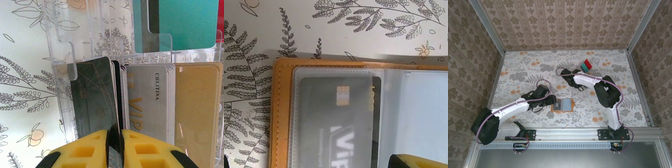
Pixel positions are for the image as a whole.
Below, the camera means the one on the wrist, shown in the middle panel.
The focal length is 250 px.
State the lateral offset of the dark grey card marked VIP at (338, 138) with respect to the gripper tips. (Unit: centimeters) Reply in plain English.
That's 1.7 cm right.
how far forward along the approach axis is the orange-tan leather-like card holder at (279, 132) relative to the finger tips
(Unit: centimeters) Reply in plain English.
3.5 cm in the pointing direction.
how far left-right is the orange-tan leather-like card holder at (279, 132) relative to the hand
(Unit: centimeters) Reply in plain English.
Around 1.5 cm left.
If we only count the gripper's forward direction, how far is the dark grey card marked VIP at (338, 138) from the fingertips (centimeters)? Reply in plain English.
Still 4.3 cm.
